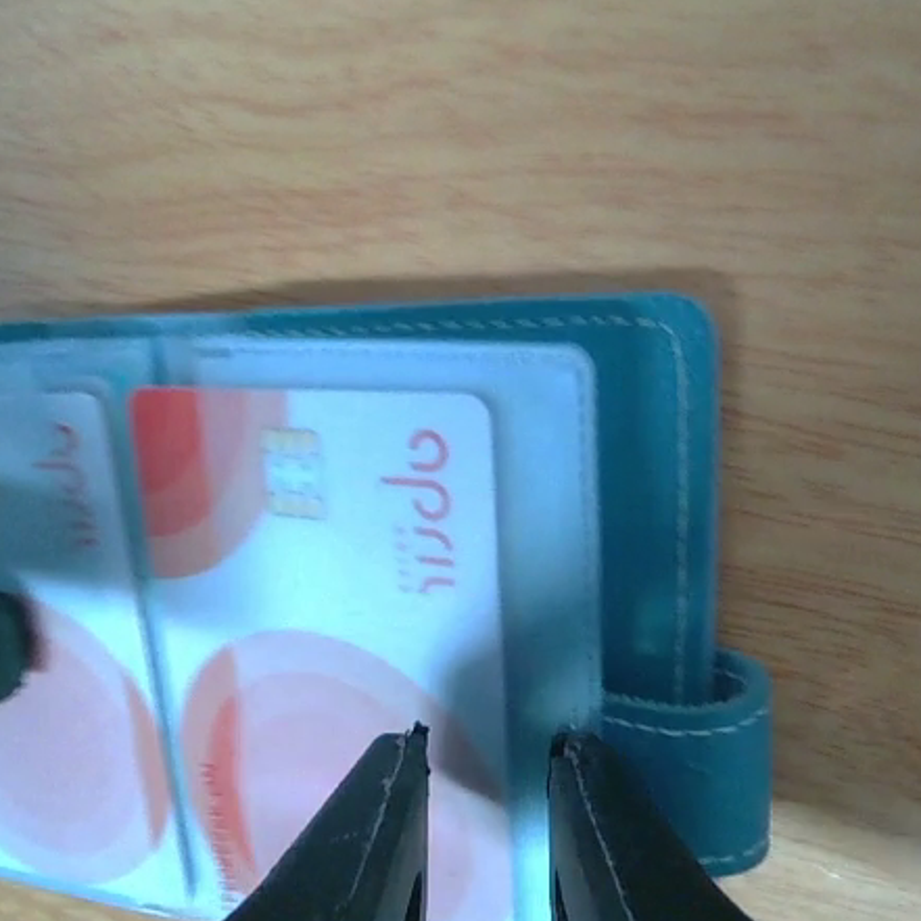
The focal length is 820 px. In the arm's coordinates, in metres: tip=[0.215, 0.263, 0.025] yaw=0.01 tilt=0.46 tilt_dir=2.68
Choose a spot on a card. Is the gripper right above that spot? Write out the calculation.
Card: at (324, 525)
Where the gripper would land: (500, 761)
Offset right in the image ≈ -0.024 m
Offset up in the image ≈ 0.026 m
Image right, in the arm's axes = (cos(yaw), sin(yaw)) = (cos(0.01), sin(0.01)) = (1.000, 0.010)
Image up, in the arm's axes = (-sin(yaw), cos(yaw)) = (-0.010, 1.000)
Move = offset right · image right + offset up · image up = -0.024 · (1.000, 0.010) + 0.026 · (-0.010, 1.000) = (-0.024, 0.026) m
Goal = tip + move = (0.215, 0.263) + (-0.024, 0.026) = (0.191, 0.289) m
Length of the move = √((-0.024)² + 0.026²) = 0.035 m
Lined up (within 0.02 m)? 0.035 ≥ 0.02, so no
